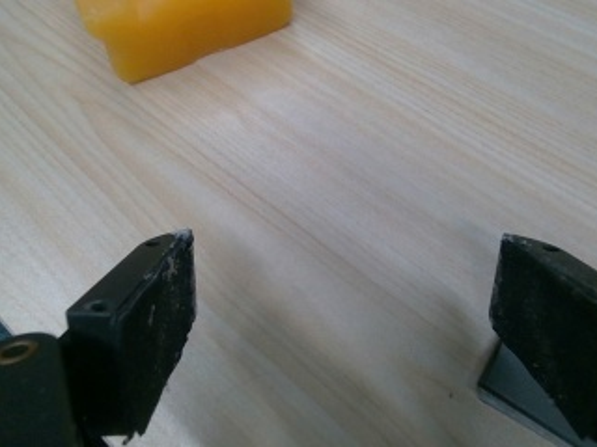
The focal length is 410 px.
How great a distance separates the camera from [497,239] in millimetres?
123

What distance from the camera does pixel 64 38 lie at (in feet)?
0.543

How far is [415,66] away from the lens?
0.150 metres

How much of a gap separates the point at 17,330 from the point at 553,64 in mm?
201

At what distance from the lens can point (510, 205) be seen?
0.127 m

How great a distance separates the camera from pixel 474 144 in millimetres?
136

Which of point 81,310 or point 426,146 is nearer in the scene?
point 81,310

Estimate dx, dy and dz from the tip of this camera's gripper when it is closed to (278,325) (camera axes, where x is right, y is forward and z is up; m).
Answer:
(-0.016, 0.006, -0.023)

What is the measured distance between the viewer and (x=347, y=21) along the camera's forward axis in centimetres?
16.0

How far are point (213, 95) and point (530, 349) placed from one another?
12.7 cm

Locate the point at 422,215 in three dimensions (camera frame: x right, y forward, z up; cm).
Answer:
(3.9, 12.8, 0.3)

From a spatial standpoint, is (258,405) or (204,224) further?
(204,224)

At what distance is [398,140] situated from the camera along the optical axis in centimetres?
13.9

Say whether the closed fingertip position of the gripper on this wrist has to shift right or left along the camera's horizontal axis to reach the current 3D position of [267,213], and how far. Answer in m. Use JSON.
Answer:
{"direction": "left", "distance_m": 0.020}

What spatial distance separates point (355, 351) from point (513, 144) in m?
0.087

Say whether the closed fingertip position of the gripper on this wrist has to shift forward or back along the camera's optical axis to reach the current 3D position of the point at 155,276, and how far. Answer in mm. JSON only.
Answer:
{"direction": "back", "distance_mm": 38}

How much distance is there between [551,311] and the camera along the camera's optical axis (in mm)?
74

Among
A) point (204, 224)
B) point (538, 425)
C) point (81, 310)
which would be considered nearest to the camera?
point (81, 310)

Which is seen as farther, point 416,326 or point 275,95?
point 275,95

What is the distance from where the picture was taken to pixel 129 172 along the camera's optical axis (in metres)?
0.141

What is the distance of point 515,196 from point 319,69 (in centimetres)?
8.2

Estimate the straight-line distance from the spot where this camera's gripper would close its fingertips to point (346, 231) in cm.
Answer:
1.7

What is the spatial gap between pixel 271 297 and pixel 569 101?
0.123m

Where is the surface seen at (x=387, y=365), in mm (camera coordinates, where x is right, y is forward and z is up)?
(25, 112, -40)

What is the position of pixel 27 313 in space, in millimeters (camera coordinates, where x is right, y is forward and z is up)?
(-83, 125, -28)

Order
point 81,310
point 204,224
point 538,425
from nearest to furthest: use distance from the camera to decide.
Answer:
point 81,310 < point 538,425 < point 204,224

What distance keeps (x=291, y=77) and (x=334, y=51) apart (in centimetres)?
2.0
